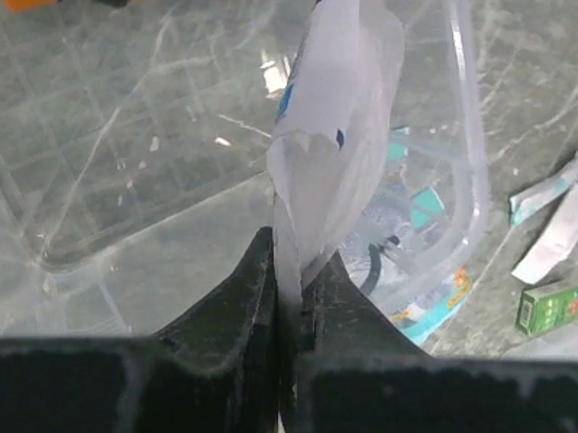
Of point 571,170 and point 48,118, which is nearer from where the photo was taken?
point 48,118

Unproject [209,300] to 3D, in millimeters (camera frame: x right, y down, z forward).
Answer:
(-13, 14, 97)

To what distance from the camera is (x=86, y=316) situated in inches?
11.11

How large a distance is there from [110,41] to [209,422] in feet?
0.729

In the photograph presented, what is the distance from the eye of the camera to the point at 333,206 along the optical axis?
0.369 feet

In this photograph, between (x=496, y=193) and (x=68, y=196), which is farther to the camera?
(x=496, y=193)

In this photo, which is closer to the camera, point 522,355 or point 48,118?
point 48,118

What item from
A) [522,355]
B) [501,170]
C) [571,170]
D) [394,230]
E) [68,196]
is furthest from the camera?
[522,355]

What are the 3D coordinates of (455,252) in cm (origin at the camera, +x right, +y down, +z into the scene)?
(6.2, 1.3, 20.8)

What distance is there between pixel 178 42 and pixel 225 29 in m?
0.023

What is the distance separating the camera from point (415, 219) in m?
0.222

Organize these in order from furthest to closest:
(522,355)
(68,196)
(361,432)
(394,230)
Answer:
(522,355) → (68,196) → (394,230) → (361,432)

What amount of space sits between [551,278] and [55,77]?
0.411 metres

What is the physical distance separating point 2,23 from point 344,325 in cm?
20.2

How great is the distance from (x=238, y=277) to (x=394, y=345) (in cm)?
4.0

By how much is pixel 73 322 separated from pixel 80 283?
0.068 ft

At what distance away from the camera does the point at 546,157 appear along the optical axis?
0.412 metres

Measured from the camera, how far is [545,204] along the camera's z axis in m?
0.422

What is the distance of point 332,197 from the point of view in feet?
0.367

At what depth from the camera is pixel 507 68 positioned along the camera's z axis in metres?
0.360

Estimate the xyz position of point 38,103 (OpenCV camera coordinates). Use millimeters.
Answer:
(-103, -47, 237)

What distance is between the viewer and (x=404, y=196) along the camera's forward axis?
0.749 feet

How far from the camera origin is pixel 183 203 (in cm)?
28.4
